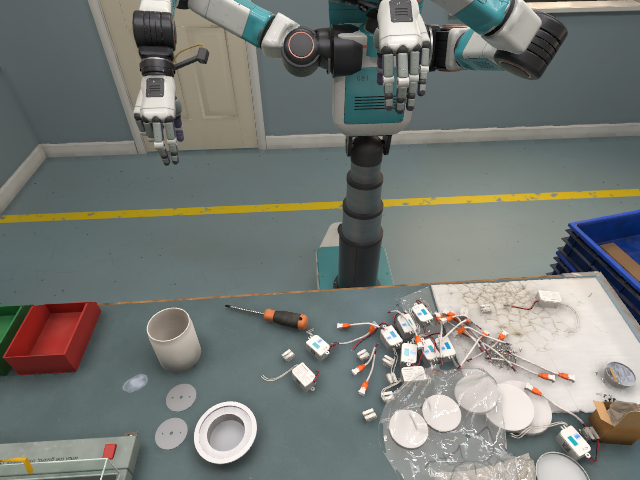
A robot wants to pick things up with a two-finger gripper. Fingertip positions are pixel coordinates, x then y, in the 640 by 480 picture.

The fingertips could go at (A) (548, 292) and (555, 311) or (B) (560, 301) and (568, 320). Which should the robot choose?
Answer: A

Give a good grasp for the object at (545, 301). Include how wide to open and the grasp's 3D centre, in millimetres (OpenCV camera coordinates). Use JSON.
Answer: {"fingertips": [[529, 296], [564, 308]], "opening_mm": 76, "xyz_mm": [527, 145, 993]}

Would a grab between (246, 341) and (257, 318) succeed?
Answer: No

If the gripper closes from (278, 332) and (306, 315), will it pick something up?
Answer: Yes

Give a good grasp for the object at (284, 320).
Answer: [[266, 328], [278, 309]]

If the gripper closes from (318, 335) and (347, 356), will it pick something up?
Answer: No

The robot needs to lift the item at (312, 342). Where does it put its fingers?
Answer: [[309, 357], [327, 342]]

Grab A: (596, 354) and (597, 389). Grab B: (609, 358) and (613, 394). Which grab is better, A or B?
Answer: B

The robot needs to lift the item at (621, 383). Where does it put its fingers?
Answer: [[598, 364], [637, 391]]

